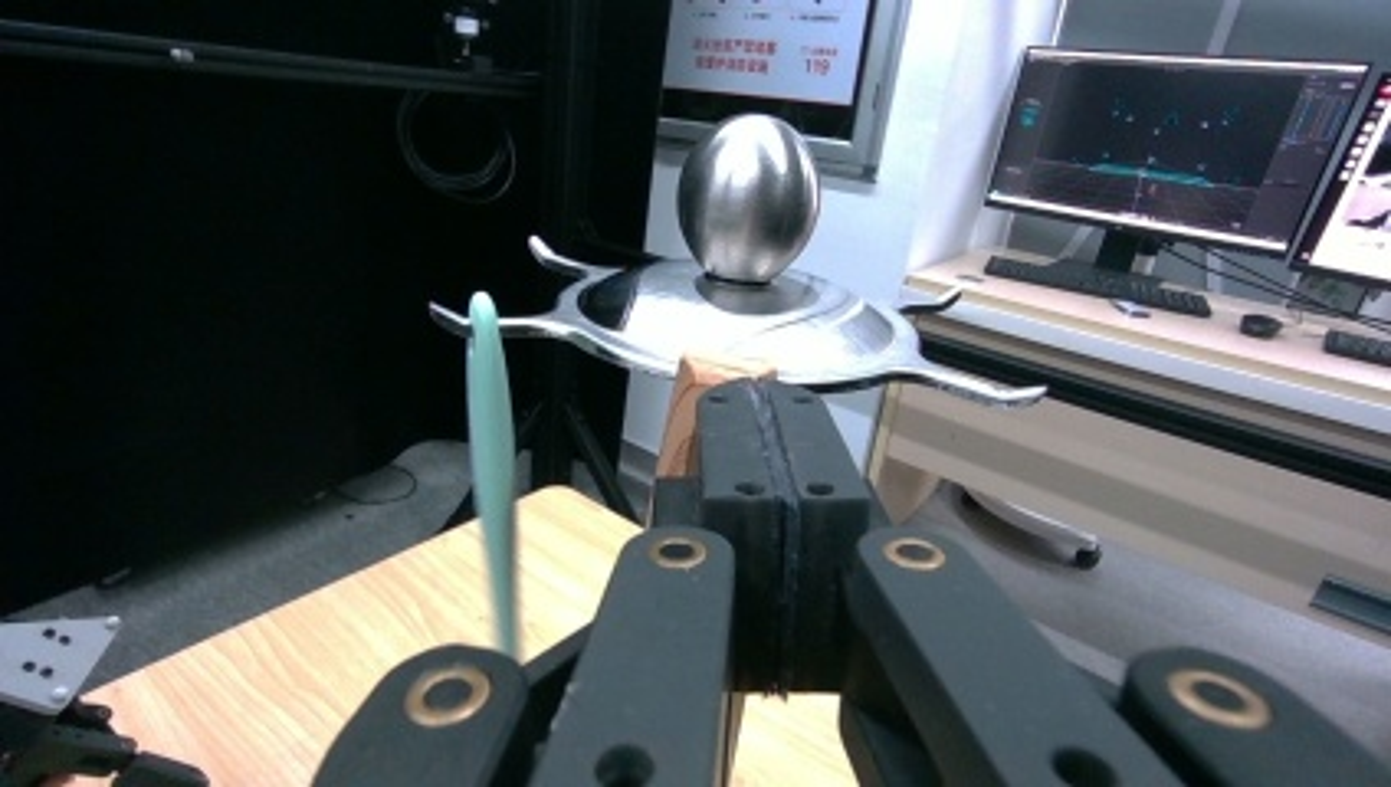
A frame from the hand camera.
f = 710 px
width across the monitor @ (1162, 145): 35.0 cm
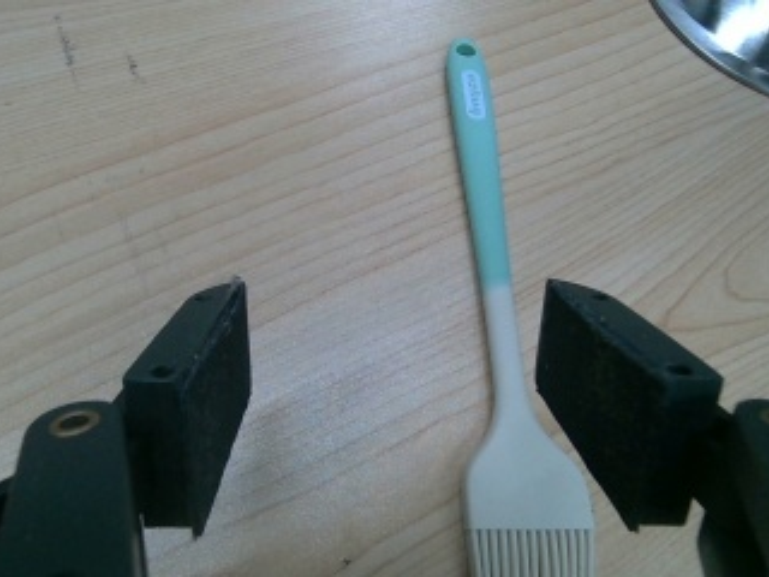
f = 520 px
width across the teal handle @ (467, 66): 1.4 cm
